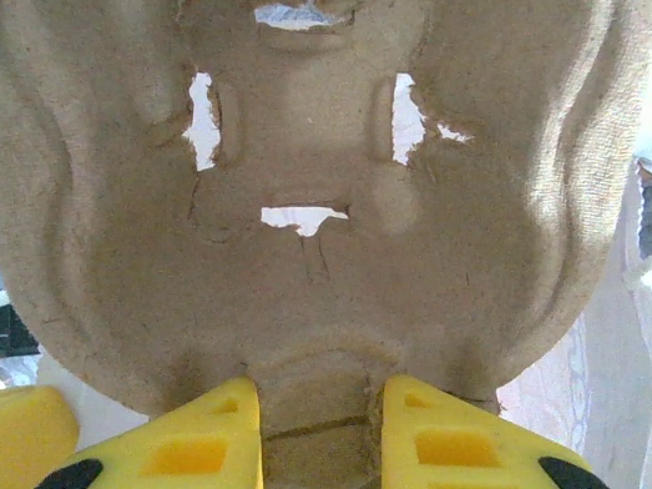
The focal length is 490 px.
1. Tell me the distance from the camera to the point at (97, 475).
That's 0.061 metres.
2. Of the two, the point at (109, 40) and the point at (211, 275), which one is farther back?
The point at (211, 275) is further.
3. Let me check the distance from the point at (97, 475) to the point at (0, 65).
Somewhere around 0.057 metres.
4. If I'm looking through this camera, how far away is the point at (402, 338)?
Roughly 0.091 metres from the viewpoint.
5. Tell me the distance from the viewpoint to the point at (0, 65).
Estimated at 0.065 metres.
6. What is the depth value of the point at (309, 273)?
0.099 metres.
